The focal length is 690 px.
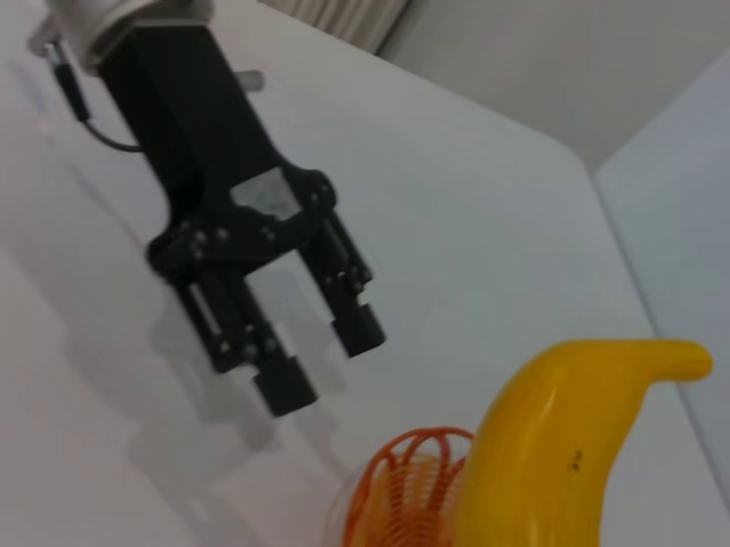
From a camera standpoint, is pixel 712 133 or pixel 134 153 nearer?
pixel 134 153

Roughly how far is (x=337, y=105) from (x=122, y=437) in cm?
30.3

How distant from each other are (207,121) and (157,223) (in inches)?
4.42

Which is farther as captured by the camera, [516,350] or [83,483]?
[516,350]

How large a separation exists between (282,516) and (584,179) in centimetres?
45.8

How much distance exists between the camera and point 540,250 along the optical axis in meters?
0.519

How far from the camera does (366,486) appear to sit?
29.1 cm

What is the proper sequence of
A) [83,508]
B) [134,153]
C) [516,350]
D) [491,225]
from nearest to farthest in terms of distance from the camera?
[83,508] < [134,153] < [516,350] < [491,225]

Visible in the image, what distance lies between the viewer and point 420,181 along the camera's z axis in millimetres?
493

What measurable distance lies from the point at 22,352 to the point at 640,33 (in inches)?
36.26

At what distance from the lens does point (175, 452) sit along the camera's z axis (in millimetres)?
279

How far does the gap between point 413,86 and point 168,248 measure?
389mm

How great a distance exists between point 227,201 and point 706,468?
14.98 inches

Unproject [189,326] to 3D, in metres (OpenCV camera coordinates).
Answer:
(-0.084, 0.024, 0.319)

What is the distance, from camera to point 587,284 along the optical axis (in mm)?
523

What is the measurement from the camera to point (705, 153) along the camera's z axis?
0.564 metres

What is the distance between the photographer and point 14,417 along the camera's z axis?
0.256 m

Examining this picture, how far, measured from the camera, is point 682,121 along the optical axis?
0.594 meters

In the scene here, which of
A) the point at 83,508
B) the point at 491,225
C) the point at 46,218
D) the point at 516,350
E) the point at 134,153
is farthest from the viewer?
the point at 491,225

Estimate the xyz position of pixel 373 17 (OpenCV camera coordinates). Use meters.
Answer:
(0.003, -0.525, 1.416)

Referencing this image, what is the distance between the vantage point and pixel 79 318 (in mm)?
295

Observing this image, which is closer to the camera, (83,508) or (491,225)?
(83,508)

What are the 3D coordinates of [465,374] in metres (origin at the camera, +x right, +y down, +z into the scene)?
(0.053, 0.057, 0.394)
